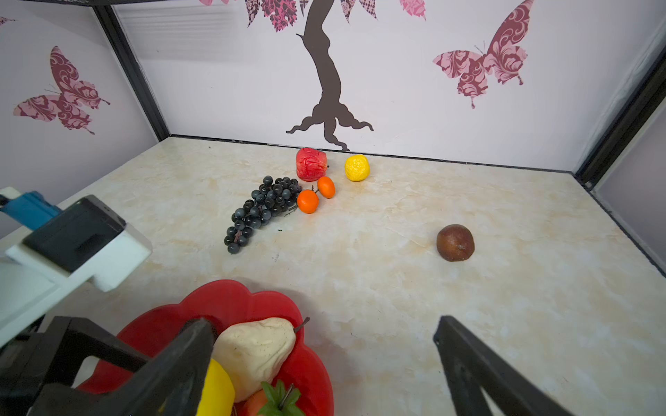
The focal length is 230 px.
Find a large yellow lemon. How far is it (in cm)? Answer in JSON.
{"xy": [218, 395], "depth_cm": 18.0}
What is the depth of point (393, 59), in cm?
53.5
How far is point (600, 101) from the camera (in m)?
0.476
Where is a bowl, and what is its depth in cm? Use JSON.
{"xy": [223, 302], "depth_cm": 29.5}
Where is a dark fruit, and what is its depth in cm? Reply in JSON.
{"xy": [454, 237], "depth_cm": 34.1}
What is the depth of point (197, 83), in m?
0.686
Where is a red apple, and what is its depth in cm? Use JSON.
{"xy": [310, 159], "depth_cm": 49.8}
